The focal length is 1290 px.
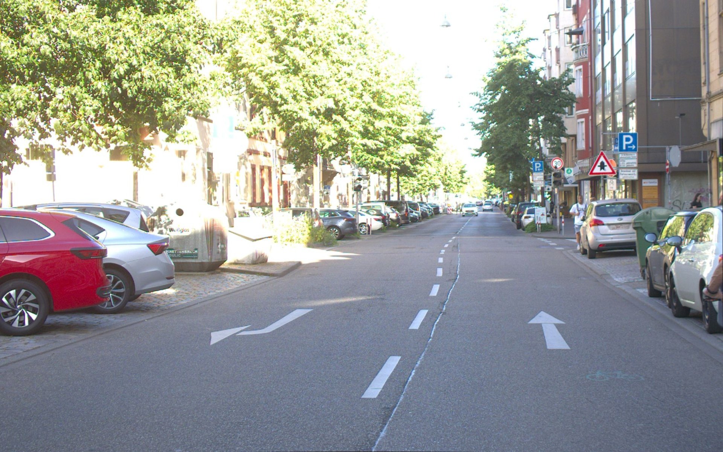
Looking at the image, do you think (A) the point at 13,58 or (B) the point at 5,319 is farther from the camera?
(A) the point at 13,58

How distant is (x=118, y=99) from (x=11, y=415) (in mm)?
20255

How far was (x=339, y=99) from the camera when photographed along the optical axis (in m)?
58.3

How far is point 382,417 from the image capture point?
30.7 ft

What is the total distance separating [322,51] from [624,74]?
87.2ft

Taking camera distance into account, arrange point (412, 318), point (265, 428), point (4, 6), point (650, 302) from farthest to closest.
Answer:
point (4, 6)
point (650, 302)
point (412, 318)
point (265, 428)

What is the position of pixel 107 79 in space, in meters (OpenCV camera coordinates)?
(-4.90, -2.75, 25.12)

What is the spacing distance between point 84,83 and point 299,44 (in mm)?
27366

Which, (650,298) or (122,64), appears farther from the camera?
(122,64)

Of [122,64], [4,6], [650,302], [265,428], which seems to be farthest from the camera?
[122,64]

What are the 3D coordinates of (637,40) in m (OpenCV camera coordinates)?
(14.21, -9.19, 65.94)

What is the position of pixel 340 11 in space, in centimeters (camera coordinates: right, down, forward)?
(-74, -813, 5046)

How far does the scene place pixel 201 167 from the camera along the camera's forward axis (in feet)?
184

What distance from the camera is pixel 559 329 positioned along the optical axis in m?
16.1

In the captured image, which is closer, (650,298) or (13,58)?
(650,298)

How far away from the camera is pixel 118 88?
23.7 m

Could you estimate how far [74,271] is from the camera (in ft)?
49.5

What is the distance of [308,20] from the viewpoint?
49791 millimetres

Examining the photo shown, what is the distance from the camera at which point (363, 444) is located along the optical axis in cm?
823

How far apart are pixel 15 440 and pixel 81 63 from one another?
19.1 meters

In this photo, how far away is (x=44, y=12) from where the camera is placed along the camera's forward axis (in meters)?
22.9

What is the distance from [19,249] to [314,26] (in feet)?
118

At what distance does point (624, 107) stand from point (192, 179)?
28.8 metres
